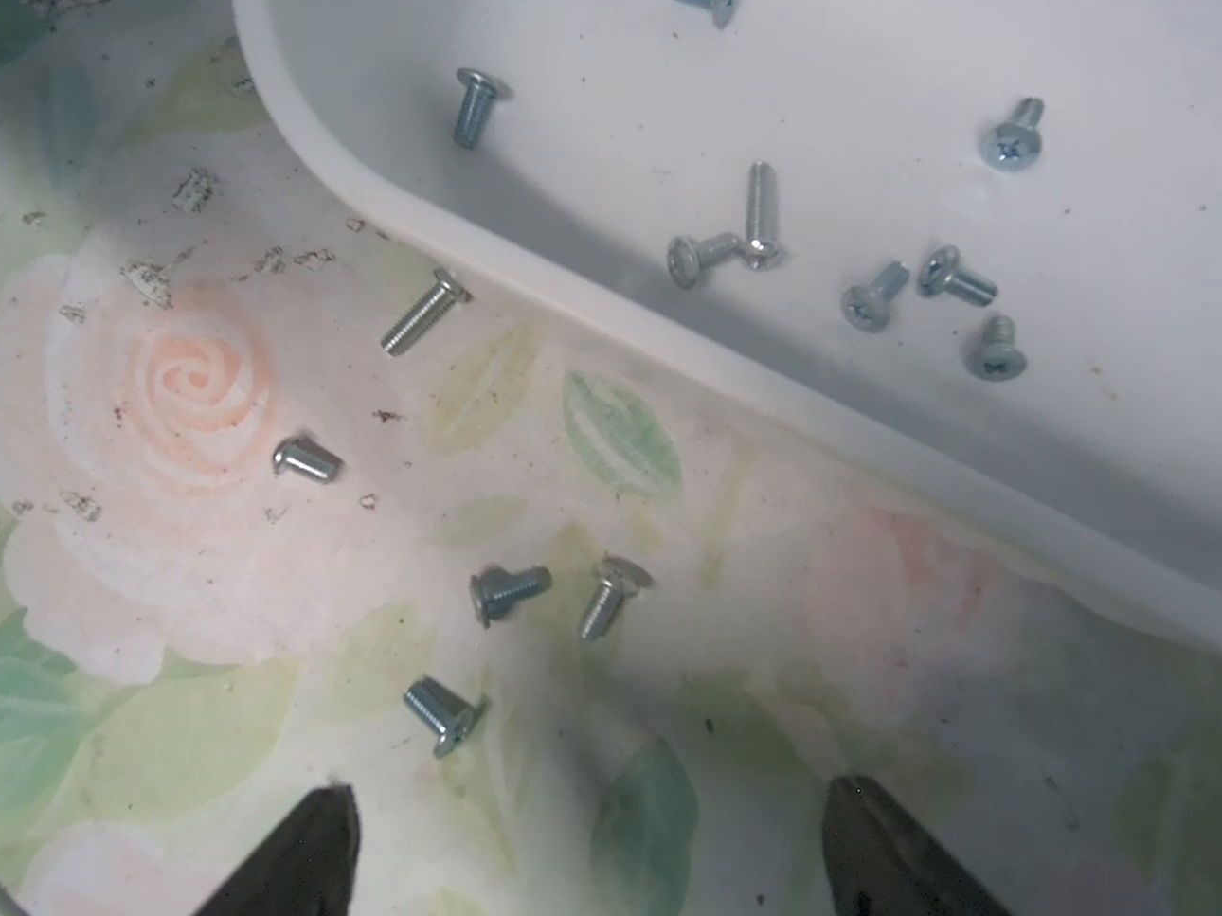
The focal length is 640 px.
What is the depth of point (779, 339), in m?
0.154
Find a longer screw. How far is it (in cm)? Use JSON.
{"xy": [447, 713], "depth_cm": 14.8}
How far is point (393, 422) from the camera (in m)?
0.158
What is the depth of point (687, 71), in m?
0.164
